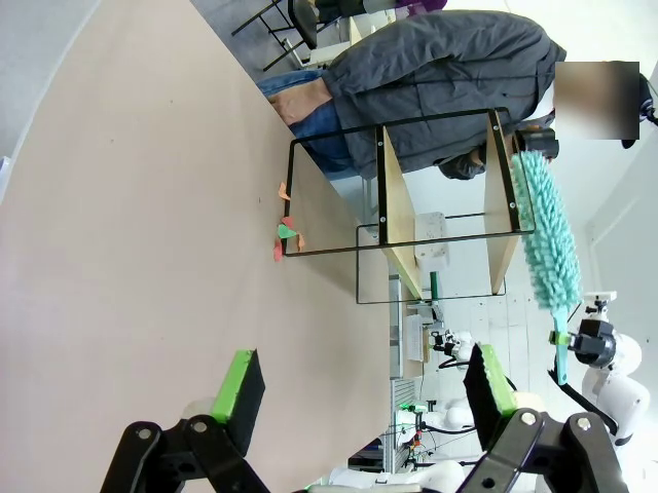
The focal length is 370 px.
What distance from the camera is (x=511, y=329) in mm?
3331

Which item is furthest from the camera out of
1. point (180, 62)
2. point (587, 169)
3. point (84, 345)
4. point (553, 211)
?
point (587, 169)

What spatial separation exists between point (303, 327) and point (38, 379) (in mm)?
444

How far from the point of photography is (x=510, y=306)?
11.142ft

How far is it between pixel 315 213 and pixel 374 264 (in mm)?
479

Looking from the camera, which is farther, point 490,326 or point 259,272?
point 490,326

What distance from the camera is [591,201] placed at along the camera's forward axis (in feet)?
8.981

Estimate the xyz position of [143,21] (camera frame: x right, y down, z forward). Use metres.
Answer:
(-0.186, -0.231, 0.288)

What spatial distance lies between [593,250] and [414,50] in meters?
3.489

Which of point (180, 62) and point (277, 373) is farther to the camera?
point (277, 373)

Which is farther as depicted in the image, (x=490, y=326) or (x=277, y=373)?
(x=490, y=326)

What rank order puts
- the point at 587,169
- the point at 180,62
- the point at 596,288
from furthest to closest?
the point at 596,288
the point at 587,169
the point at 180,62

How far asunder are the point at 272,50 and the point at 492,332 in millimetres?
3153

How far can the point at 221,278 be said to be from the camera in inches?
15.96

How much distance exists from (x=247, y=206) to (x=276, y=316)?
16.0 centimetres

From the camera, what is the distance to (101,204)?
255mm

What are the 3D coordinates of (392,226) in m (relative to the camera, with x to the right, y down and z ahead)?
(0.090, -0.037, 0.526)

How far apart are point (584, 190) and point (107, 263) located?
336.1cm

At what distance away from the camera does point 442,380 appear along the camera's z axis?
308.3 centimetres

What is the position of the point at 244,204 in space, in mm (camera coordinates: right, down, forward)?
(-108, -60, 463)

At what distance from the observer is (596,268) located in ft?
9.822

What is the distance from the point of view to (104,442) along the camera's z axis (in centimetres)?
22.3

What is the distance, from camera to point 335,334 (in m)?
0.743
